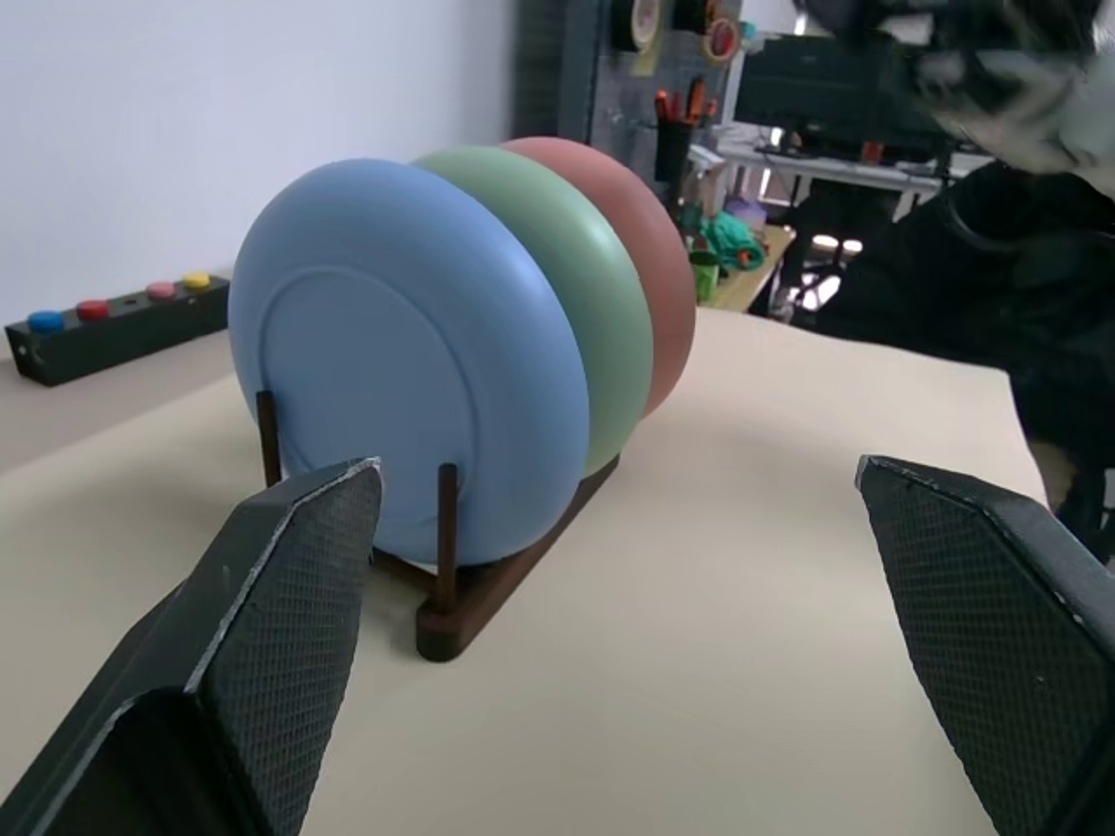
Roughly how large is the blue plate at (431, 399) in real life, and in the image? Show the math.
True span ≈ 16.6 cm
Edge pixels: (303, 176), (517, 549)
Span in the image = √((517 - 303)² + (549 - 176)²) = 430 px
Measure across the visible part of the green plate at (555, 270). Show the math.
True span ≈ 13.4 cm
Edge pixels: (488, 148), (638, 420)
Span in the image = √((638 - 488)² + (420 - 148)²) = 311 px
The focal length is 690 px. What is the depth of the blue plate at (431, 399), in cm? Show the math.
Depth = focal length · true span / span in the image = 690 · 16.6 / 430 = 26.6 cm
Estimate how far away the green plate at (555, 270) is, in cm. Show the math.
Depth = focal length · true span / span in the image = 690 · 13.4 / 311 = 29.7 cm
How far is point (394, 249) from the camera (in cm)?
23.7
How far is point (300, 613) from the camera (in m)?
0.073
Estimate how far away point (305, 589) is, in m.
0.074
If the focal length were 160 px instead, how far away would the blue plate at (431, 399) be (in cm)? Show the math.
Depth = focal length · true span / span in the image = 160 · 16.6 / 430 = 6.2 cm
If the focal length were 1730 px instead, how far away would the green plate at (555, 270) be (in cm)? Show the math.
Depth = focal length · true span / span in the image = 1730 · 13.4 / 311 = 74.5 cm
